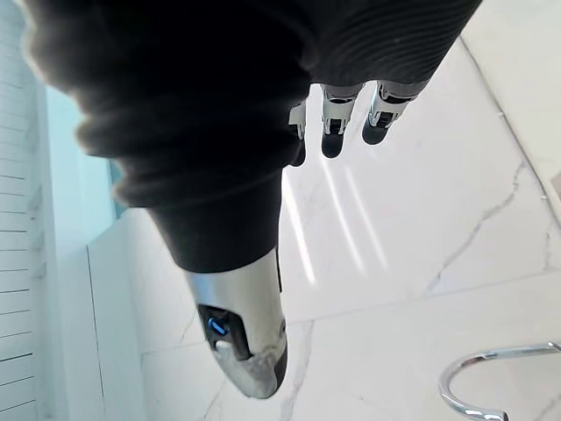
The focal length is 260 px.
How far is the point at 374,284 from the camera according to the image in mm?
526

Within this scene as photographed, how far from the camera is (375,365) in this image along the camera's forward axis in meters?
0.505

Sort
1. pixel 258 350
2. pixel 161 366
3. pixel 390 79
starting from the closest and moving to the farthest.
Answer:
1. pixel 258 350
2. pixel 390 79
3. pixel 161 366

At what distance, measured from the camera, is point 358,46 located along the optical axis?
7.7cm

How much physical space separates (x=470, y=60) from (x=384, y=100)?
0.482 metres

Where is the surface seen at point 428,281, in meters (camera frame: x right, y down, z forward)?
(0.275, 0.110, 0.472)

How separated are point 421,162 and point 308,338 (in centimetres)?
43.5

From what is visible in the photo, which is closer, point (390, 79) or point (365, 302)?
point (390, 79)

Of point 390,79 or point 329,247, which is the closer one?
point 390,79

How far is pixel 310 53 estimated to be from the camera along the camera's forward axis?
0.069 meters

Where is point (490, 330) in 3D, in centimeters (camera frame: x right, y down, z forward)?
(33.4, 17.0, 40.7)

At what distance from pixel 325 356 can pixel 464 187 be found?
1.397ft

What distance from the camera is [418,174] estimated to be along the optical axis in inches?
19.65

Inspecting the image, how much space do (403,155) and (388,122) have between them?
39.6 centimetres

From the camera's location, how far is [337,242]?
1.915 ft

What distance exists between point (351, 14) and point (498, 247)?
49.9cm

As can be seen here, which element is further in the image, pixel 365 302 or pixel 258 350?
pixel 365 302

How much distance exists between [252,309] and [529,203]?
0.522m

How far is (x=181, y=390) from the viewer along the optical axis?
2.803 ft

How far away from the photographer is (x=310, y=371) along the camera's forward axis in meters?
0.586

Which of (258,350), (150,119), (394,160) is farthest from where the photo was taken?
(394,160)

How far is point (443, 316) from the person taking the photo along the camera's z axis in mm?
451

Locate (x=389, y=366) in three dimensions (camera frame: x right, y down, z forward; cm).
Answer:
(21.4, 27.0, 49.0)
